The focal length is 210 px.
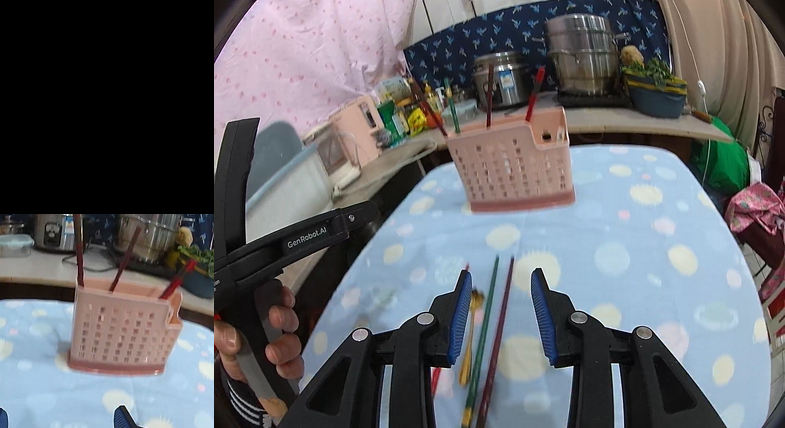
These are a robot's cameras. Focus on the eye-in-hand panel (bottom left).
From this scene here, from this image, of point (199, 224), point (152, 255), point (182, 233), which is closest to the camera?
point (152, 255)

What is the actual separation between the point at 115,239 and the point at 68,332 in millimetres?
583

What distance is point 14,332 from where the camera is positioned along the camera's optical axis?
0.398 metres

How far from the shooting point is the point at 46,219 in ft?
2.489

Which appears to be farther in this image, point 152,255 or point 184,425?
point 152,255

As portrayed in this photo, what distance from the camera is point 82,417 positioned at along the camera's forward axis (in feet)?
0.868

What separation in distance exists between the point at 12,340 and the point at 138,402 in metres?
0.262

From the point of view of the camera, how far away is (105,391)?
1.040 feet

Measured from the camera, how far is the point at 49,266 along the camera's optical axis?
2.275ft

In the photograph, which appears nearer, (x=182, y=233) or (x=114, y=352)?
(x=114, y=352)

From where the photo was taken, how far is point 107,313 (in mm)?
294

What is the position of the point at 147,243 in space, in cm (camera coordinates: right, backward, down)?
(17.0, -77.8, -30.9)

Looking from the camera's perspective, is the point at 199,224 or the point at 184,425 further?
the point at 199,224

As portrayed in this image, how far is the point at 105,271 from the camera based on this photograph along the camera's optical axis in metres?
0.747

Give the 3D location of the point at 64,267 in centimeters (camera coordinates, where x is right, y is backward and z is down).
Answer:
(-14.1, -69.8, -18.8)

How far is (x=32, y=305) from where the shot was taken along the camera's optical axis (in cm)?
51.2

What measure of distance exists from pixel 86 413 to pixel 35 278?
1.437 feet

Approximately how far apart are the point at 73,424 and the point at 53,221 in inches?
30.10

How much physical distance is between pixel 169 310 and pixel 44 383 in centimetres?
22.3

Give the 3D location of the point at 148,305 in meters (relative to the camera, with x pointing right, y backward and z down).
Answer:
(0.060, -0.295, -0.023)

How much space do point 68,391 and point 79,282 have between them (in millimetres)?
161

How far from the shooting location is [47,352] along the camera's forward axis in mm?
366

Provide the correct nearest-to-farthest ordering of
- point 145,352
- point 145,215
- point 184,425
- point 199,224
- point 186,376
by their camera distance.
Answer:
point 184,425 → point 145,352 → point 186,376 → point 145,215 → point 199,224
